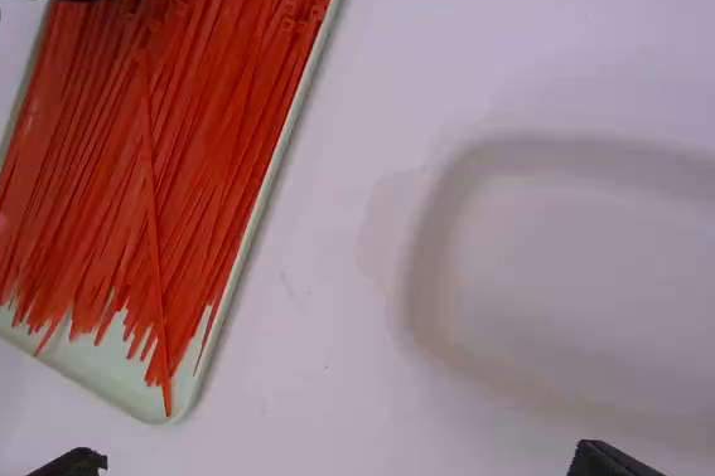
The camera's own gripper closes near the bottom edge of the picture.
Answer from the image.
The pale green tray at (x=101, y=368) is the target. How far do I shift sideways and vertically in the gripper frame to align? The gripper should go 177 millimeters left and 141 millimeters down.
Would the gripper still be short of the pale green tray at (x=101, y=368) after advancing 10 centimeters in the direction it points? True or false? true
